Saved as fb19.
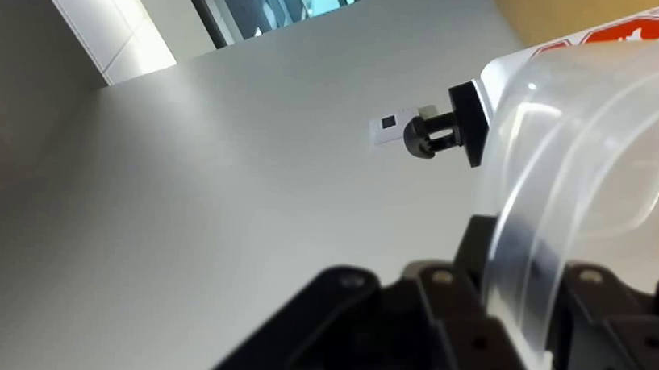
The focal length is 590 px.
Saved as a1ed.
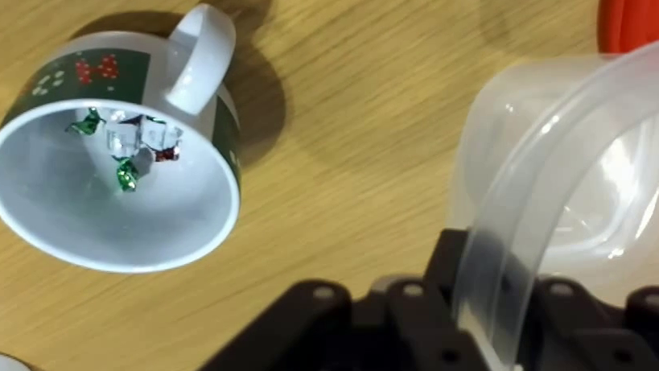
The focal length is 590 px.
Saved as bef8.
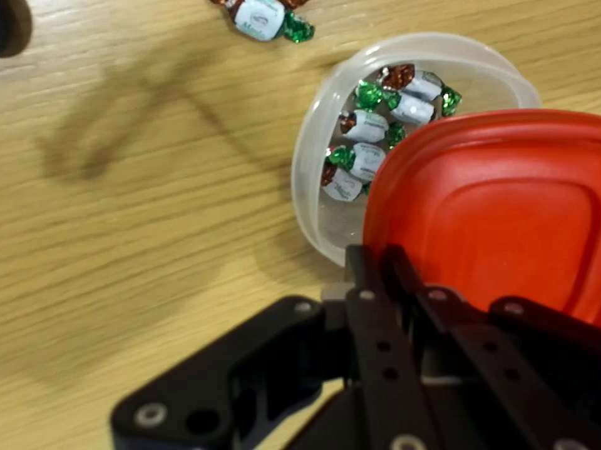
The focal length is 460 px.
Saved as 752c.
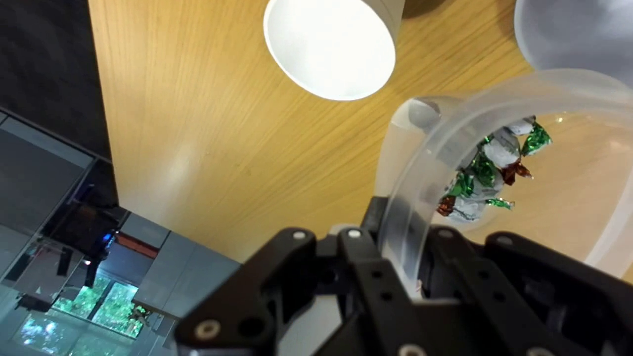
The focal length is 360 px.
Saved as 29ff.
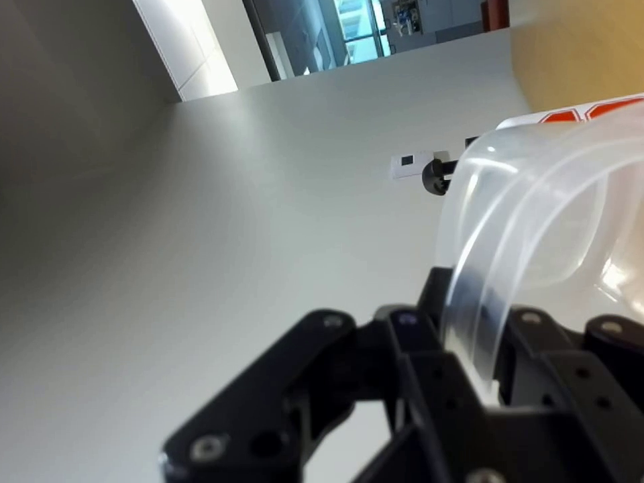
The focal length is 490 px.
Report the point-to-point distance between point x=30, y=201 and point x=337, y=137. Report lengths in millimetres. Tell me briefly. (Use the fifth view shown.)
781 mm or so.
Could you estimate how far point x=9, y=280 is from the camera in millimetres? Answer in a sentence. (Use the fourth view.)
I'd estimate 3535 mm.
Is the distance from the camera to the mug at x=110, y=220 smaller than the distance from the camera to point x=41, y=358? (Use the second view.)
Yes
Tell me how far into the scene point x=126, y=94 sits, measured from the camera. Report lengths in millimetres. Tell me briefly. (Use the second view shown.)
Somewhere near 265 mm.
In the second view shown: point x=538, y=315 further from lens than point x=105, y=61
No
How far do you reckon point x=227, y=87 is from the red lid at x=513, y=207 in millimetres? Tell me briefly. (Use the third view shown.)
Around 158 mm, point to point.
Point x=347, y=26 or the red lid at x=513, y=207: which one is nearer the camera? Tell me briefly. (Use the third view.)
the red lid at x=513, y=207
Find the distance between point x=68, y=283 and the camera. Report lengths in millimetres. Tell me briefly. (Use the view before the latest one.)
About 3803 mm.
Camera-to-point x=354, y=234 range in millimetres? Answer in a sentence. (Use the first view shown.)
It's 762 mm away.
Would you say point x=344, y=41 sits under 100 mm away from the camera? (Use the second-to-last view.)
No
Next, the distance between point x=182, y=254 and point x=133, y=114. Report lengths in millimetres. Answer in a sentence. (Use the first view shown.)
It comes to 627 mm.
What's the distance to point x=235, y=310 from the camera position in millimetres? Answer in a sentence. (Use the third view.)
It's 325 mm away.
